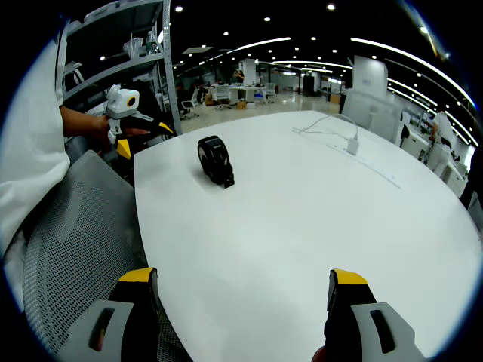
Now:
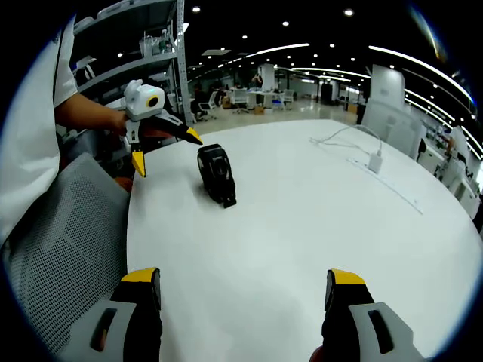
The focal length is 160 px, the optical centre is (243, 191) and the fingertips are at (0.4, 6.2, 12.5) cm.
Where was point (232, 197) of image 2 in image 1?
[231, 178]
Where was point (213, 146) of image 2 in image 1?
[211, 137]
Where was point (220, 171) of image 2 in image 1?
[220, 157]
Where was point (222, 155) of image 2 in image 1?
[220, 144]
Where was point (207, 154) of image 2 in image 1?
[207, 144]
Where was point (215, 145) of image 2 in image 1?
[213, 136]
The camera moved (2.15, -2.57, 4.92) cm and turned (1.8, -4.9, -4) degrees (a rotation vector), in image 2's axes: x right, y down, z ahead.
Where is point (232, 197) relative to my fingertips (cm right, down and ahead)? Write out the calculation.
In image 1: (231, 178)
Lens distortion: small
With the camera's turn undone = (231, 178) rotated by (-1.8, 4.9, 4) degrees = (245, 183)
Disparity in y = 183 - 197 = -14 px
Pixels from centre = 183 - 191 = -8 px
Depth = (focal length * move down - pixels from centre * move ahead) / disparity = (160 * (-2.57) - (-8) * 4.92) / (-14) = (-411.2 - (-39.36)) / (-14) = -371.84 / (-14) = 26.6 cm
Right of the camera = (x - centre x) * depth / focal length = (232 - 243) * 26.6 / 160 = -1.8 cm
Down from the camera = (y - centre y) * depth / focal length = (197 - 191) * 26.6 / 160 = 1.0 cm
From the fingertips = (right, down, depth) - fingertips = (-1.8, 1.0, 26.6) - (0.4, 6.2, 12.5) = (-2.2, -5.2, 14.1) cm
Between the fingers? no
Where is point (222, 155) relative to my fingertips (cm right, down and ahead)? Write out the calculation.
In image 1: (220, 144)
Lens distortion: small
With the camera's turn undone = (220, 144) rotated by (-1.8, 4.9, 4) degrees = (237, 149)
Disparity in x = 237 - 222 = 15 px
Pixels from centre = 237 - 243 = -6 px
Depth = (focal length * move right - pixels from centre * move ahead) / disparity = (160 * 2.15 - (-6) * 4.92) / 15 = (344 - (-29.52)) / 15 = 373.52 / 15 = 24.9 cm
Right of the camera ~ -3.4 cm
Down from the camera ~ -5.7 cm
From the fingertips = (right, down, depth) - fingertips = (-3.4, -5.7, 24.9) - (0.4, 6.2, 12.5) = (-3.8, -11.9, 12.4) cm
Between the fingers? no
